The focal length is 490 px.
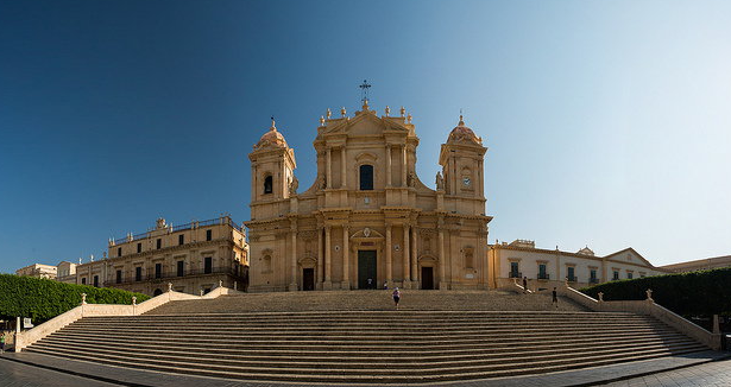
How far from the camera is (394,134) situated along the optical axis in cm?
3715

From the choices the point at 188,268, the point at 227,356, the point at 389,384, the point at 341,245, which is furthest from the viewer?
the point at 188,268

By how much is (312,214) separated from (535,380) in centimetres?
2467

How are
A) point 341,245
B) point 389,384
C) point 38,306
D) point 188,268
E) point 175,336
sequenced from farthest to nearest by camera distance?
point 188,268 → point 341,245 → point 38,306 → point 175,336 → point 389,384

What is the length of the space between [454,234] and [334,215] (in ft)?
30.1

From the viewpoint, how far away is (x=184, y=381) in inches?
551

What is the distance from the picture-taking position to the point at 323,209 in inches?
1398

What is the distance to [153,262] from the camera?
158ft

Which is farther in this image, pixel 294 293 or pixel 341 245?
pixel 341 245

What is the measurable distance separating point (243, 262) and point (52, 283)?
21.3m

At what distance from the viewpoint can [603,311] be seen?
83.4 feet

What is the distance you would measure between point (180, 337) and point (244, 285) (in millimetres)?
29685

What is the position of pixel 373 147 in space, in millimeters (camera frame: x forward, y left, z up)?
(37684, -636, 3515)

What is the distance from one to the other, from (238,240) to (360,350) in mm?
34389

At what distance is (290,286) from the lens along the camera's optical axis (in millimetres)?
36033

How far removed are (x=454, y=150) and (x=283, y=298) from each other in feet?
61.1

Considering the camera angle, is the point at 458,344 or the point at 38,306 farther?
the point at 38,306

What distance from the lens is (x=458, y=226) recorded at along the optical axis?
1466 inches

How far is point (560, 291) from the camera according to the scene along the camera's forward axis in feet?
101

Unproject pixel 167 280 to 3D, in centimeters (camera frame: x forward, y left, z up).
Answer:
(4652, 1882, -828)

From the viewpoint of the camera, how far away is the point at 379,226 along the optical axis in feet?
119

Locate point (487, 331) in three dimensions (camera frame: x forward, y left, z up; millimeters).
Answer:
(17950, -4472, -5058)

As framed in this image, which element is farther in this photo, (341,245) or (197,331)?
(341,245)
